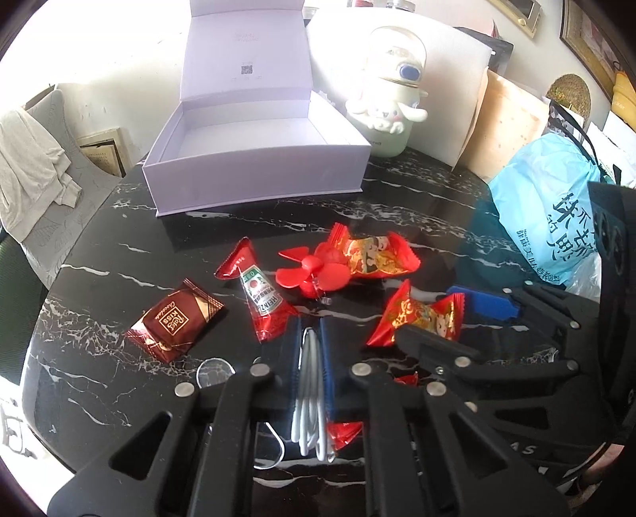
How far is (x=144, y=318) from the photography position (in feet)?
0.442

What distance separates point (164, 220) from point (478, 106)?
0.457m

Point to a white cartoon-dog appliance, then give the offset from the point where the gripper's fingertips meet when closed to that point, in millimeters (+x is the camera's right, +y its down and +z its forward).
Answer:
[394,100], offset (103, -224, 110)

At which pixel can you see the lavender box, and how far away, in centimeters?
(258,179), 22.1 centimeters

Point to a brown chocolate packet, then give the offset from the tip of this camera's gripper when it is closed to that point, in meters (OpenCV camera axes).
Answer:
(175, 318), offset (-0.091, 0.008, 0.014)

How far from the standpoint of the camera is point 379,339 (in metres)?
0.151

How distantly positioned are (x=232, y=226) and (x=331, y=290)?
0.118m

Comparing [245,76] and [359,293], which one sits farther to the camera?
[245,76]

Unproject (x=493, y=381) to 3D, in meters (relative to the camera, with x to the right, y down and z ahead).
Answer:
(0.079, 0.054, 0.071)

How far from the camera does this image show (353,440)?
118mm

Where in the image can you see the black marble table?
[99,286]

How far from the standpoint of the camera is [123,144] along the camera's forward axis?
645 millimetres

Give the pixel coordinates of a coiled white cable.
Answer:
(310, 378)

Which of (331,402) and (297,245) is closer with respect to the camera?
(331,402)

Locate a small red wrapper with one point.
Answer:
(344, 434)

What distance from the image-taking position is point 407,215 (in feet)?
0.830

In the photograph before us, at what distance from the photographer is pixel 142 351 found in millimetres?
135

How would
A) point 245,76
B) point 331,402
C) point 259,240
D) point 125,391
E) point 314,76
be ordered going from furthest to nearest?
point 314,76, point 245,76, point 259,240, point 125,391, point 331,402

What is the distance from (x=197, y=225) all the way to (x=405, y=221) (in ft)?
0.691

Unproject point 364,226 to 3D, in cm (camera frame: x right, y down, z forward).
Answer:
(5.3, -2.8, 23.2)

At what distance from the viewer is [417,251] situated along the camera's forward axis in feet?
0.722

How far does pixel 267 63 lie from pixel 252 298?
0.392 metres

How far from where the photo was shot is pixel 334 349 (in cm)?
9.1
